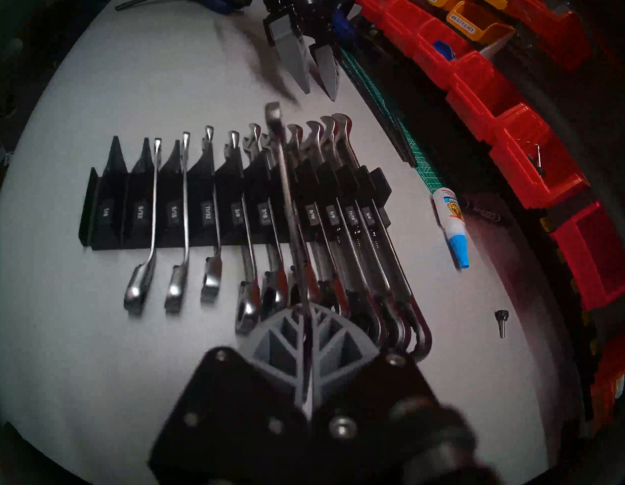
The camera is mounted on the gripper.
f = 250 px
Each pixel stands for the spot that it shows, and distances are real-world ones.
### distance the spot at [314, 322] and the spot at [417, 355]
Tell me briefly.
Roughly 4.0 inches.

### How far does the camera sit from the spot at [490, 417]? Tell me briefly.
Estimated at 7.6 inches.

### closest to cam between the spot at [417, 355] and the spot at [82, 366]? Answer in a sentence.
It's the spot at [82, 366].

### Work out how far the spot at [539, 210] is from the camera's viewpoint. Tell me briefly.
16.5 inches from the camera.

